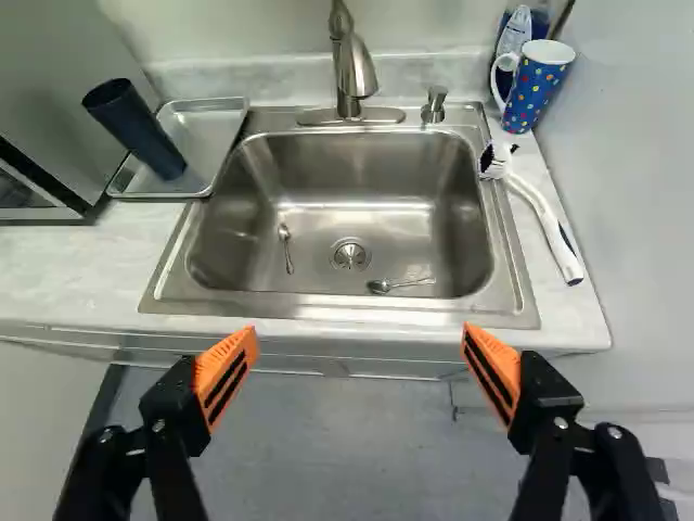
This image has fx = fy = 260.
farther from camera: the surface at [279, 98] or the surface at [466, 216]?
the surface at [279, 98]
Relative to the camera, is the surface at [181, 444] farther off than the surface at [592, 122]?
nope
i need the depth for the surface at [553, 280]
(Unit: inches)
15.9 inches
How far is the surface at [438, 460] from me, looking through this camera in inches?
39.9 inches
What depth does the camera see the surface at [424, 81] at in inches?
24.1 inches
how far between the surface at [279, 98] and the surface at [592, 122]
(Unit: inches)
26.1 inches
